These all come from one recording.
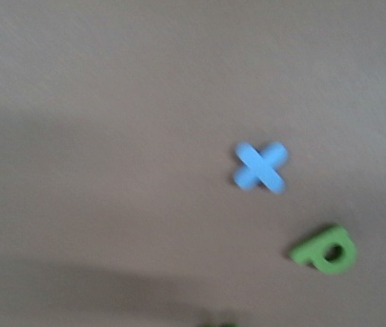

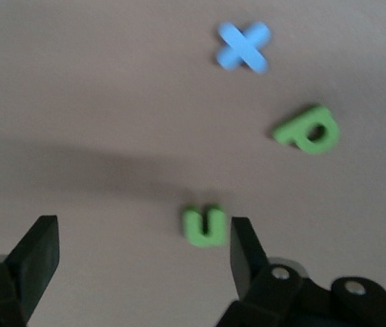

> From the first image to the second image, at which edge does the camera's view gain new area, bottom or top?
bottom
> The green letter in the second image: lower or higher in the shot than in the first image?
higher
